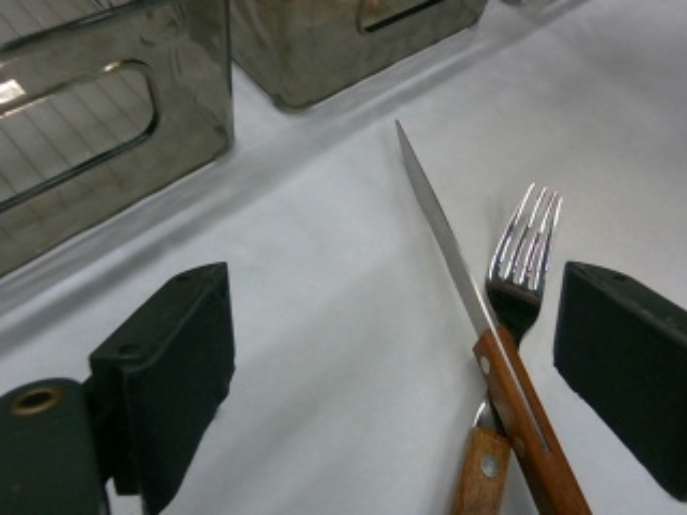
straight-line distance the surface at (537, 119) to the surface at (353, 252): 13.5 centimeters
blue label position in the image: blue label not found
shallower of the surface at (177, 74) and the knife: the surface at (177, 74)
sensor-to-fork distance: 19.5 centimeters
